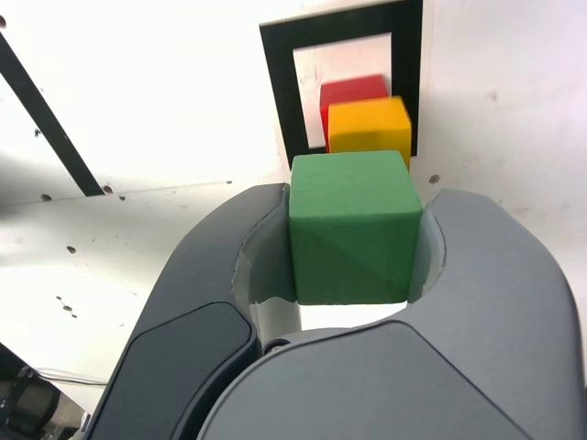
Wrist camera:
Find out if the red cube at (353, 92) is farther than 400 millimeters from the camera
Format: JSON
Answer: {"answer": false}
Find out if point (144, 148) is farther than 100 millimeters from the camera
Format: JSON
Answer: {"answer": true}
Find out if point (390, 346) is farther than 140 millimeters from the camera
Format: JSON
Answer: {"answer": false}
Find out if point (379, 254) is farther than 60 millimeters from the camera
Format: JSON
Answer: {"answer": true}
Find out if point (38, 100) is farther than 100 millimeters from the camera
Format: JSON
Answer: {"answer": true}
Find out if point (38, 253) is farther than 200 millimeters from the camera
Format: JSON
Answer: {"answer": true}
